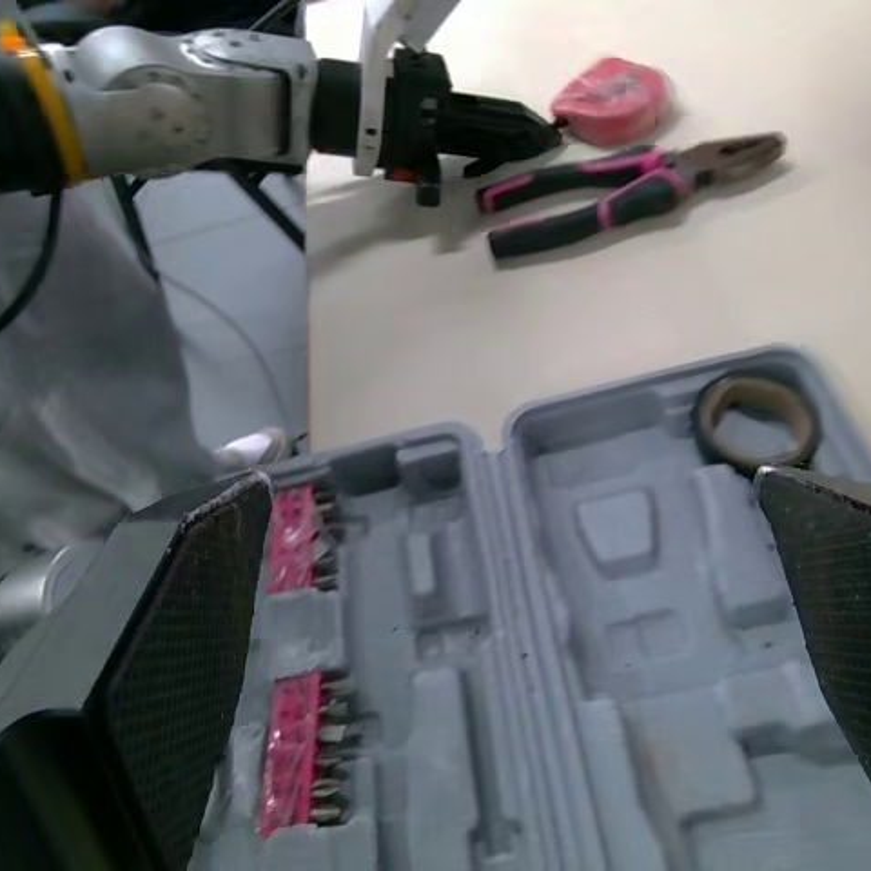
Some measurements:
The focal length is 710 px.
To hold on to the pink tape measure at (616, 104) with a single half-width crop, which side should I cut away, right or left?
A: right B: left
B: left
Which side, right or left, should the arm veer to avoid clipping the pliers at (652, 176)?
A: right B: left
B: left
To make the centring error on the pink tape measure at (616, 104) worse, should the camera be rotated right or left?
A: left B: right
A: left
